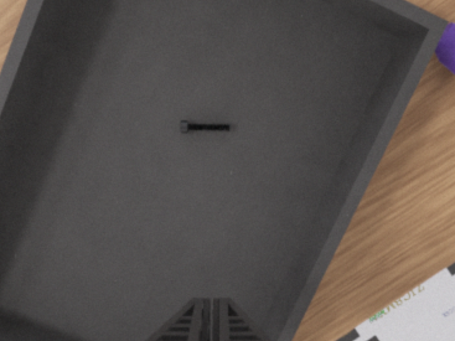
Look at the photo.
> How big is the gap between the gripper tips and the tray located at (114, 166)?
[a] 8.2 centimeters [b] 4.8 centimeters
a
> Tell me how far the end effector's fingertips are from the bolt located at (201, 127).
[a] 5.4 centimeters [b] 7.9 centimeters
b
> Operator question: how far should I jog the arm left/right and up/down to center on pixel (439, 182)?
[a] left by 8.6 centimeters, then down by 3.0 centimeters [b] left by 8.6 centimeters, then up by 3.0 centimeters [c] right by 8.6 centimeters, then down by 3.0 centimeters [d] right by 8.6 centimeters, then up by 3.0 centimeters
d
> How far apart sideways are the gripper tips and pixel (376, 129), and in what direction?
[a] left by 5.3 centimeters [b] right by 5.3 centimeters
b
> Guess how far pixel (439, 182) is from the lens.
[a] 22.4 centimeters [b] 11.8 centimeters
a
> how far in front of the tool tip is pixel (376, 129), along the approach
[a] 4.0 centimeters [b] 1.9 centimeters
a
